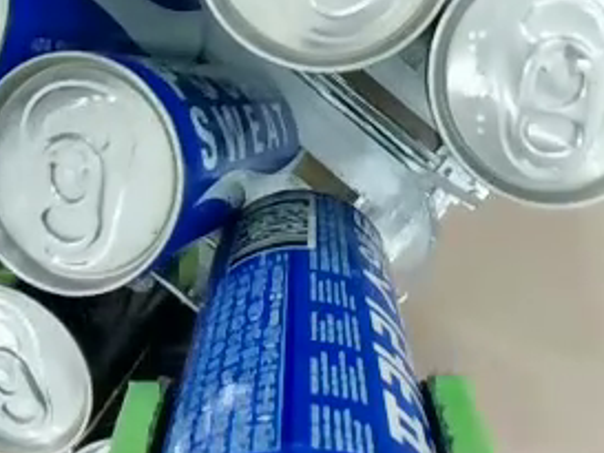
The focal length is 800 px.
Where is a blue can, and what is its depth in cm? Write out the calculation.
Position in the image: (109, 162)
Opposite edges: (60, 54), (182, 243)
Size in the image = sqrt((182 - 60)^2 + (243 - 54)^2) = 225 px
Real size: about 4.6 cm
Distance = focal length * real size / size in the image = 800 * 4.6 / 225 = 16.4 cm
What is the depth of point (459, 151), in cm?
15.3
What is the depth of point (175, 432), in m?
0.120
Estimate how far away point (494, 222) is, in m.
0.298
